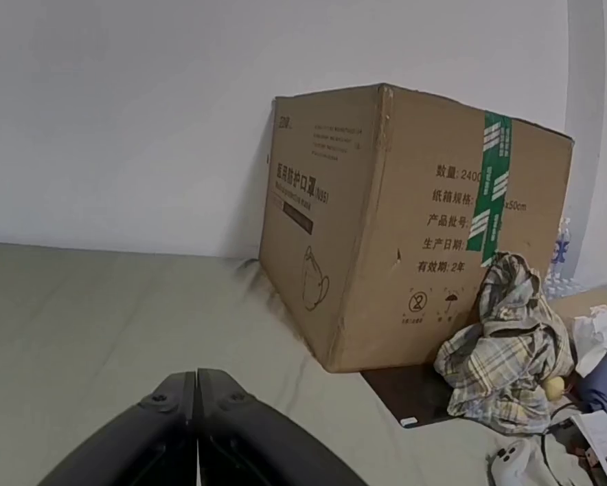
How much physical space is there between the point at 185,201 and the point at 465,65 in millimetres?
1106

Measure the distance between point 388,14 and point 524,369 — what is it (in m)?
1.09

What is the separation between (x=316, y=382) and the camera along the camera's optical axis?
0.66m

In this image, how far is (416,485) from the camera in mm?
460

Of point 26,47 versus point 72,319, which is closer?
point 72,319

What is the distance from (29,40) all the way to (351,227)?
3.277 feet

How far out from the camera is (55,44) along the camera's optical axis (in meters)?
0.83

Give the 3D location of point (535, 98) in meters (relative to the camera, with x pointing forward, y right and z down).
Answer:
(1.458, 1.041, -0.573)

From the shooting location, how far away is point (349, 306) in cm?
67.0

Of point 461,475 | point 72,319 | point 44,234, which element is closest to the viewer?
point 461,475

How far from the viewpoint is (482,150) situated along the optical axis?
2.167 feet

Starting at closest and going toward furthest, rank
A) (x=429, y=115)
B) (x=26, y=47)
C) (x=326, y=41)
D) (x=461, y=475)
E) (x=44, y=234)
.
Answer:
(x=461, y=475)
(x=429, y=115)
(x=26, y=47)
(x=44, y=234)
(x=326, y=41)

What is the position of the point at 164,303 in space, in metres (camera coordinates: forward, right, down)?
(0.820, -0.302, 0.139)

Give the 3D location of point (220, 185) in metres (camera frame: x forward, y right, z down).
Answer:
(1.131, -0.245, -0.171)

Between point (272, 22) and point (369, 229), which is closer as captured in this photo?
point (369, 229)

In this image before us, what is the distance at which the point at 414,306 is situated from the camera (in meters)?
0.71

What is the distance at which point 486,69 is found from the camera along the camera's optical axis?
52.06 inches

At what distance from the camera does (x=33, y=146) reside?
2.943ft

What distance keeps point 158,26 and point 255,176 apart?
52.7 centimetres

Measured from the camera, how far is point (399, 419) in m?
0.59

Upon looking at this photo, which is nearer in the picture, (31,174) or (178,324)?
(178,324)

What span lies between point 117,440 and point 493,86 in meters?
1.64

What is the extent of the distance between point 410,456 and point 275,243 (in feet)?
2.25
